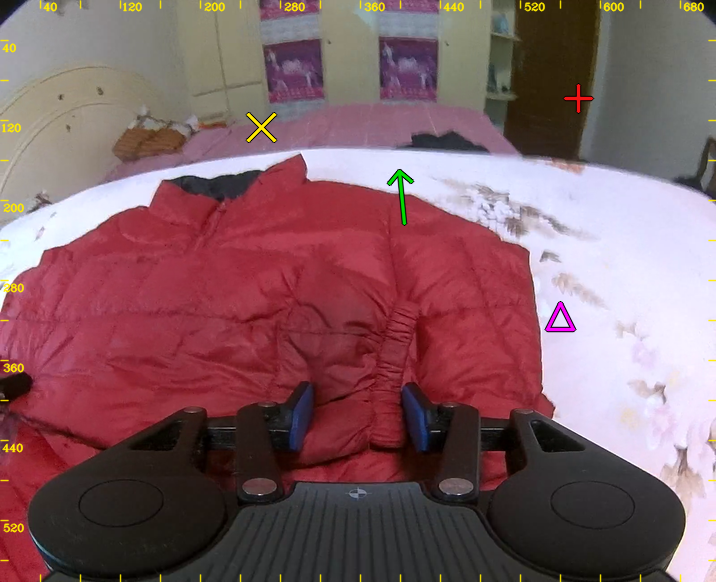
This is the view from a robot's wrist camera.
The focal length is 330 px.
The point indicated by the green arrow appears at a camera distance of 40.7 cm.
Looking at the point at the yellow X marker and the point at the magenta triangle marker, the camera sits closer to the point at the magenta triangle marker.
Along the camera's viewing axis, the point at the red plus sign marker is 202.1 cm out.
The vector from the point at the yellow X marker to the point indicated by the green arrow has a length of 149.6 cm.
